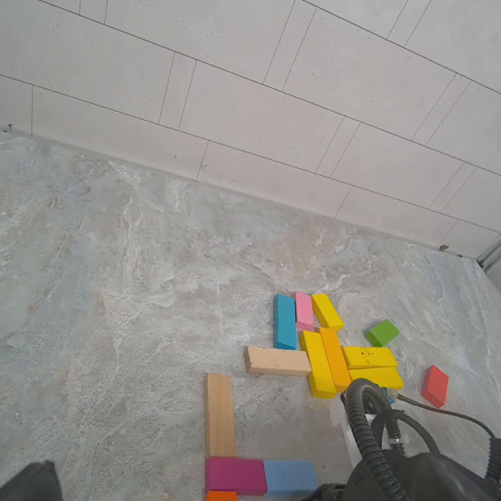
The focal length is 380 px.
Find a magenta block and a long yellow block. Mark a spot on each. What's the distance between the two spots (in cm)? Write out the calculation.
Magenta block: at (237, 475), depth ~ 37.3 cm
Long yellow block: at (321, 385), depth ~ 48.4 cm
Gap across the image ~ 11.5 cm
Depth gap = 48.4 - 37.3 = 11.1 cm
Total distance = sqrt(gap across the image**2 + depth gap**2) = sqrt(11.5**2 + 11.1**2) = 16.0 cm
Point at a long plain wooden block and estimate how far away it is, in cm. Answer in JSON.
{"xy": [218, 382], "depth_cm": 43.1}
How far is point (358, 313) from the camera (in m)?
0.62
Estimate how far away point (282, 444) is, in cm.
42.5
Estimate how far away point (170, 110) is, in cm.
65.6
